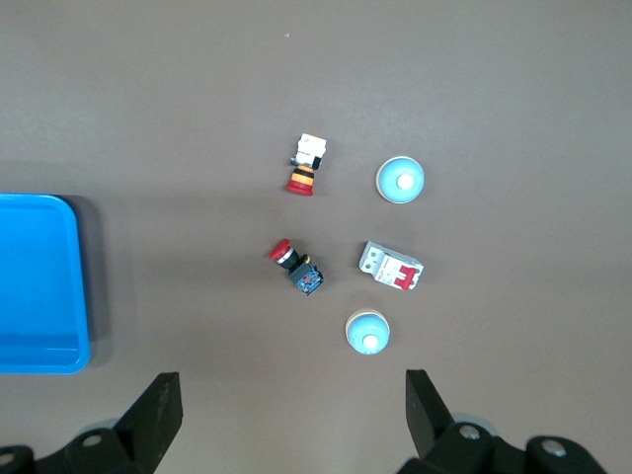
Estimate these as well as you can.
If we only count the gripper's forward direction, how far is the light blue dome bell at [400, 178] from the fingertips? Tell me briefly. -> Roughly 33.9 centimeters ahead of the tips.
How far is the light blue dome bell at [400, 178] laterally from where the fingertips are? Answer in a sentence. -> I'd say 11.9 centimeters right.
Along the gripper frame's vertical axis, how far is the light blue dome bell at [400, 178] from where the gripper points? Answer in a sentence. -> Go 9.8 centimeters up.
